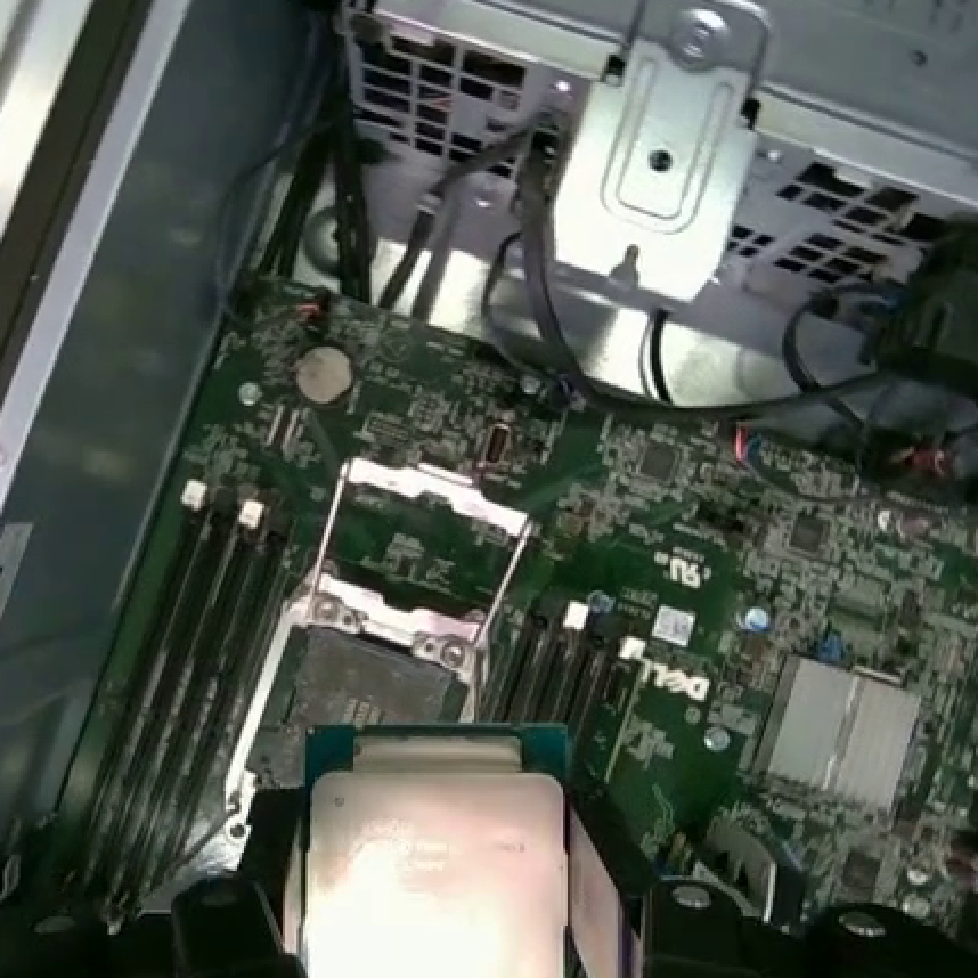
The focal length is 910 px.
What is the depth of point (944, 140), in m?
0.246
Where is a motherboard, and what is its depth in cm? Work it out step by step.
Location: (402, 536)
Endpoints: (141, 577), (951, 836)
Span in the image = sqrt((951 - 141)^2 + (836 - 577)^2) = 850 px
True span: about 29.7 cm
Depth = focal length * true span / span in the image = 910 * 29.7 / 850 = 31.8 cm
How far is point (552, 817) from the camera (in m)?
0.150
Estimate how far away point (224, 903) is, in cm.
10.3
